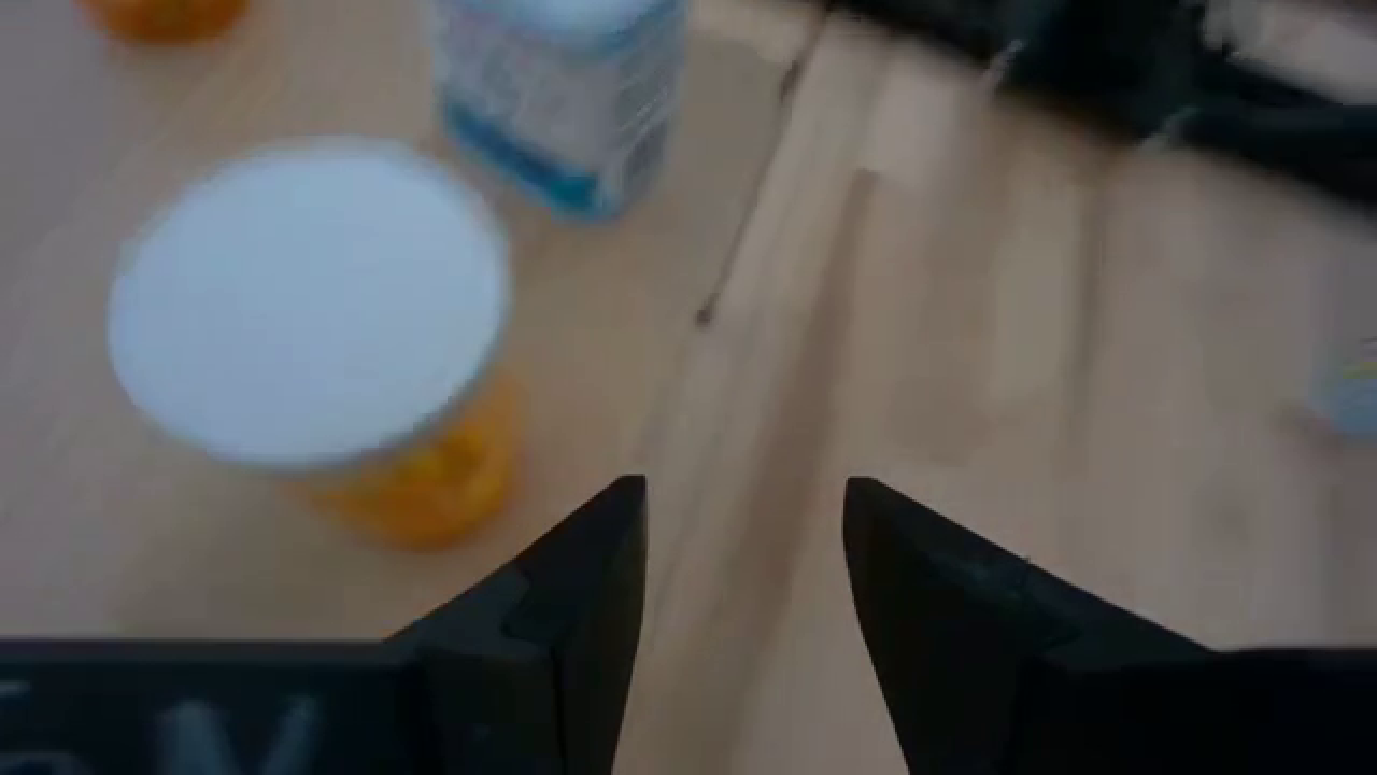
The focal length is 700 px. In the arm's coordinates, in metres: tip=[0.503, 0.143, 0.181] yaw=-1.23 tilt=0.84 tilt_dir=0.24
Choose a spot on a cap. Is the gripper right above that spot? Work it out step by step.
Cap: pixel (308, 291)
Going straight down, the gripper lands at: (666, 661)
Error right in the image ≈ -0.059 m
Error up in the image ≈ 0.015 m
Image right, in the arm's axes = (cos(yaw), sin(yaw)) = (cos(-1.23), sin(-1.23)) = (0.334, -0.942)
Image up, in the arm's axes = (-sin(yaw), cos(yaw)) = (0.942, 0.334)
Move = error right * image right + error up * image up = -0.059 * (0.334, -0.942) + 0.015 * (0.942, 0.334) = (-0.006, 0.061) m
Target = tip + move = (0.503, 0.143) + (-0.006, 0.061) = (0.497, 0.204) m
Length of the move = sqrt((-0.006)^2 + 0.061^2) = 0.061 m
Lined up (within 0.02 m)? 0.061 >= 0.02, so no
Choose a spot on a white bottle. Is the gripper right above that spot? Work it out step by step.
White bottle: pixel (556, 67)
Going straight down, the gripper lands at: (666, 661)
Error right in the image ≈ -0.037 m
Error up in the image ≈ 0.077 m
Image right, in the arm's axes = (cos(yaw), sin(yaw)) = (cos(-1.23), sin(-1.23)) = (0.334, -0.942)
Image up, in the arm's axes = (-sin(yaw), cos(yaw)) = (0.942, 0.334)
Move = error right * image right + error up * image up = -0.037 * (0.334, -0.942) + 0.077 * (0.942, 0.334) = (0.060, 0.061) m
Target = tip + move = (0.503, 0.143) + (0.060, 0.061) = (0.563, 0.204) m
Length of the move = sqrt(0.060^2 + 0.061^2) = 0.086 m
Lined up (within 0.02 m)? 0.086 >= 0.02, so no
